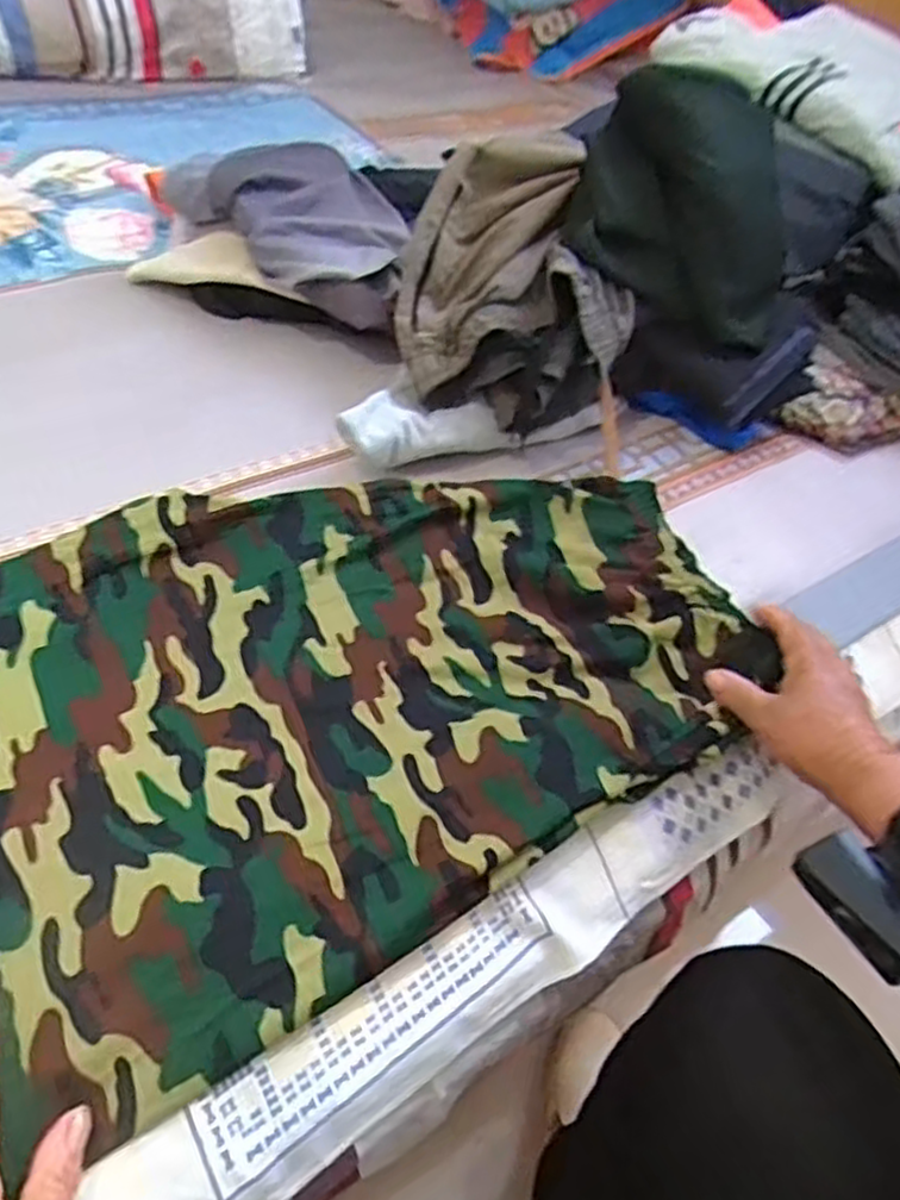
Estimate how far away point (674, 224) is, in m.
0.603
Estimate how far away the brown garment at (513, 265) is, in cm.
68.2
